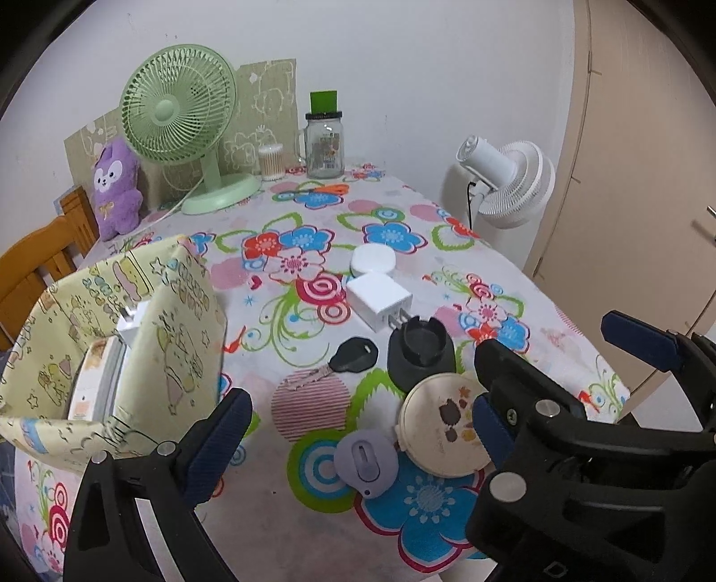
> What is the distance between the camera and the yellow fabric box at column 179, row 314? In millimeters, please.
The depth is 139 mm.
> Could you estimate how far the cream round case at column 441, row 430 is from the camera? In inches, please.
Maybe 6.2 in.
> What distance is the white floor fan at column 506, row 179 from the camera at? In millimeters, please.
Its depth is about 597 mm.
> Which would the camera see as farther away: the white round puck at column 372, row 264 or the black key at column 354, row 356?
The white round puck.
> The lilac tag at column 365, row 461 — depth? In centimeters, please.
About 14.7 cm from the camera.
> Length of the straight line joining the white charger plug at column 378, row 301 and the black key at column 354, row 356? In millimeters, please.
About 48 mm, straight-line.
